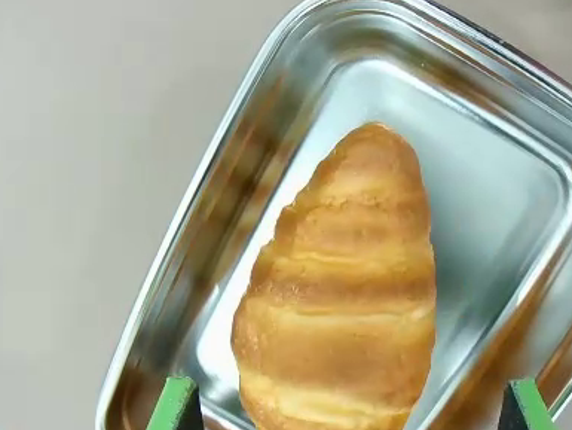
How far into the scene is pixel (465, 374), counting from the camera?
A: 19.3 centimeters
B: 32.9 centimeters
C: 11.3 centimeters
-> A
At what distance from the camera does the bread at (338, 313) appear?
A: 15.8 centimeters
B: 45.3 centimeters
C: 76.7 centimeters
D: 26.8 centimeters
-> A
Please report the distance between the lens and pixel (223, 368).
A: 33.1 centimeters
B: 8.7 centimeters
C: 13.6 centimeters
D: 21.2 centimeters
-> D
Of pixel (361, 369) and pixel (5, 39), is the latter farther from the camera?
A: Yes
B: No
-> A
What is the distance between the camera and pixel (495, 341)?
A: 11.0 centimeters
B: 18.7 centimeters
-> B
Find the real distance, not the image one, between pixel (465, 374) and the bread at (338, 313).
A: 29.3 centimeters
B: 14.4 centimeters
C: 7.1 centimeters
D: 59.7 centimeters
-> C
